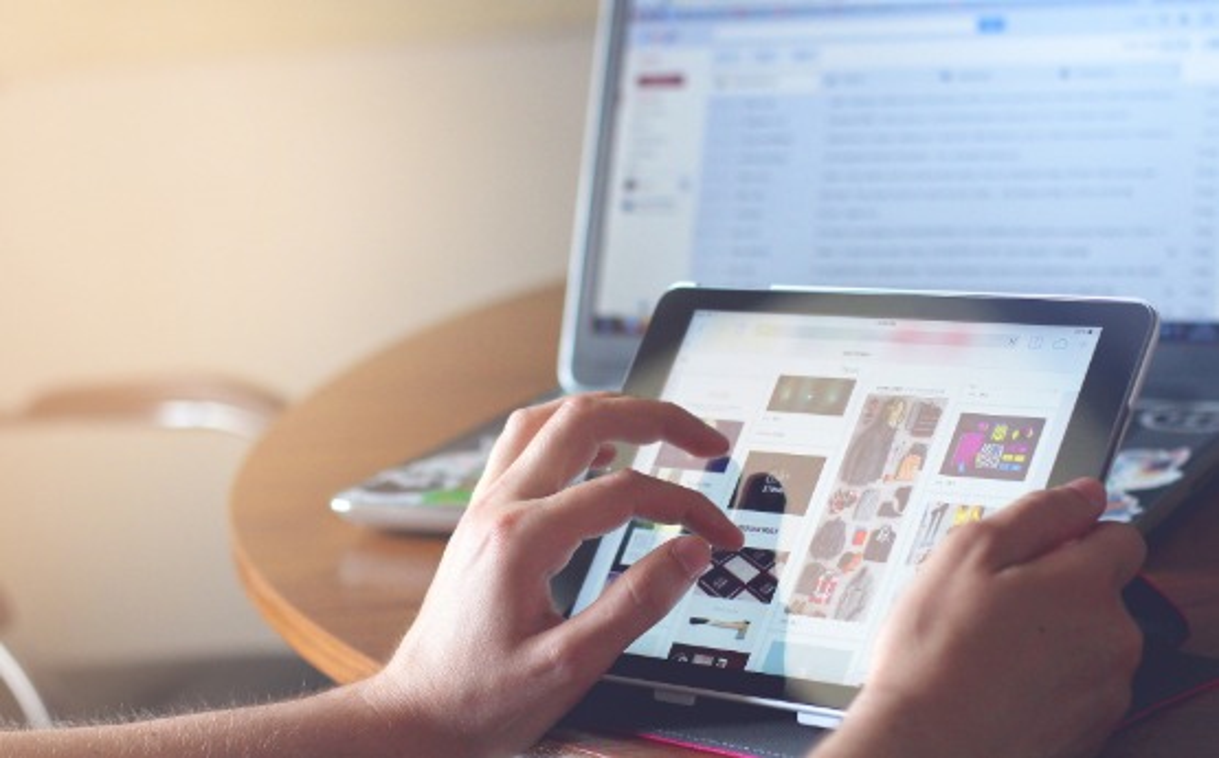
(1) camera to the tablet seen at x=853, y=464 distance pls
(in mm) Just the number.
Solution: 906
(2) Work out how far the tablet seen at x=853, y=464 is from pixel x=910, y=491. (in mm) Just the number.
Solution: 25
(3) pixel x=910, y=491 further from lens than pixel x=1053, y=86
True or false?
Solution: false
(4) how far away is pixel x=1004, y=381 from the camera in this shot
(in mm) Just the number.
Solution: 900
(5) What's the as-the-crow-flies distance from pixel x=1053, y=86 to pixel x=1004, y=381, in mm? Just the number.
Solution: 310
